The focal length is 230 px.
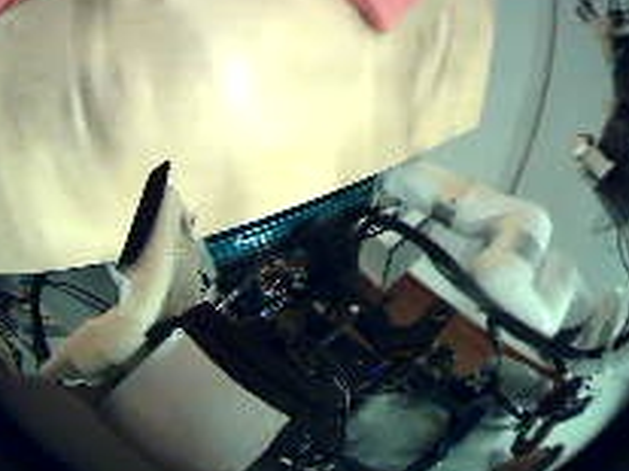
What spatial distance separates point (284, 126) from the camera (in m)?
0.21

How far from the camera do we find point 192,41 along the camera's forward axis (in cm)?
11.6

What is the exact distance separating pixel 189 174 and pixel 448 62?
17.83 inches

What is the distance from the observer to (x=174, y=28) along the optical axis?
10.2cm

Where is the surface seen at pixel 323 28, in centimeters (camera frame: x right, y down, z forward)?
(1.0, -19.2, 15.7)

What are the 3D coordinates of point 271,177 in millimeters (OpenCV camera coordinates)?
(-47, -61, 248)

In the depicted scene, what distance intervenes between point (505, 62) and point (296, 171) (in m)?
1.07

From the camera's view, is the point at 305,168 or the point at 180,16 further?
the point at 305,168

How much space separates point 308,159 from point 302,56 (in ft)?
0.39

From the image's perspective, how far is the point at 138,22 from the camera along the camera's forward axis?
0.09m

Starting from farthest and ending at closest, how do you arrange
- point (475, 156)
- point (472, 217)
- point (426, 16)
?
point (475, 156), point (472, 217), point (426, 16)

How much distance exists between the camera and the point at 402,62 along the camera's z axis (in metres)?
0.24

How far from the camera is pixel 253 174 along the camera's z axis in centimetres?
23.3

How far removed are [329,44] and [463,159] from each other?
1.16 meters

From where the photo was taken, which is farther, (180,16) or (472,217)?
(472,217)

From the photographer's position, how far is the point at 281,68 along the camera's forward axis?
0.550ft

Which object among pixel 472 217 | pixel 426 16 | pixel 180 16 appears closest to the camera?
pixel 180 16

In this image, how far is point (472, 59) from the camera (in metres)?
0.34

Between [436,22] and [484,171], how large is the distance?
1003 mm

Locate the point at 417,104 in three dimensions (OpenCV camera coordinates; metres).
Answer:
(0.175, -0.198, 0.314)

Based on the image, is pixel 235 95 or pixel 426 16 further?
pixel 426 16

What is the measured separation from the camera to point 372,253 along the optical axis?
1.32m

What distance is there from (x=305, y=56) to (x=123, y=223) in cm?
24.4
